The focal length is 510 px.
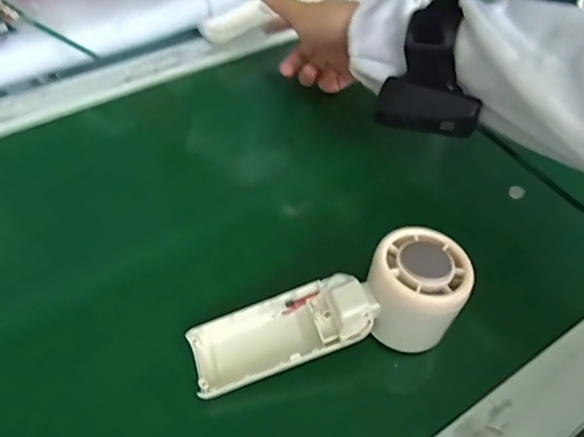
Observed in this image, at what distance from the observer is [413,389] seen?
361 millimetres

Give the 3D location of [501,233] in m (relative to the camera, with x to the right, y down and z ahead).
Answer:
(0.179, 0.012, 0.436)

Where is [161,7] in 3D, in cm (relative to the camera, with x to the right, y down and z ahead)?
(-14.0, -22.7, 54.5)

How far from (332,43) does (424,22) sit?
7.6 centimetres

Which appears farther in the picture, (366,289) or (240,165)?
(240,165)

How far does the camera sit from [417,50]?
14.14 inches

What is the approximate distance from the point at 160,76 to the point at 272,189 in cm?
21.2

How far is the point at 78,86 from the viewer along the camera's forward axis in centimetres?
47.8

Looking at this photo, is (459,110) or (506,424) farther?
(459,110)

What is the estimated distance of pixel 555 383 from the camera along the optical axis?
296mm

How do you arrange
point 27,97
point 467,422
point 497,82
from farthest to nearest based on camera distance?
1. point 27,97
2. point 497,82
3. point 467,422

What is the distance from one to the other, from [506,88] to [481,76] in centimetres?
2.2

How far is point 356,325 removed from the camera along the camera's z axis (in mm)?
286

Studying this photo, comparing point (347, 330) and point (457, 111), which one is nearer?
point (347, 330)

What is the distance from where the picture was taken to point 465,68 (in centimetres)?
34.6

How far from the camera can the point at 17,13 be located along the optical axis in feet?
1.595

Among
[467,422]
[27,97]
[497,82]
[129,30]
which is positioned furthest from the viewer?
[129,30]

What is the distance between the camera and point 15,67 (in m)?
0.488

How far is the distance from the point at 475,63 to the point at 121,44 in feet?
1.195

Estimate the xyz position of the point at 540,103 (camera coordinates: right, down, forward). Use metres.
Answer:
(0.148, -0.068, 0.303)

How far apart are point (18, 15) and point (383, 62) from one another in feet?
1.165

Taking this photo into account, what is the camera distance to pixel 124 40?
1.739ft

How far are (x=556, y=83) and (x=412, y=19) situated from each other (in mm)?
113
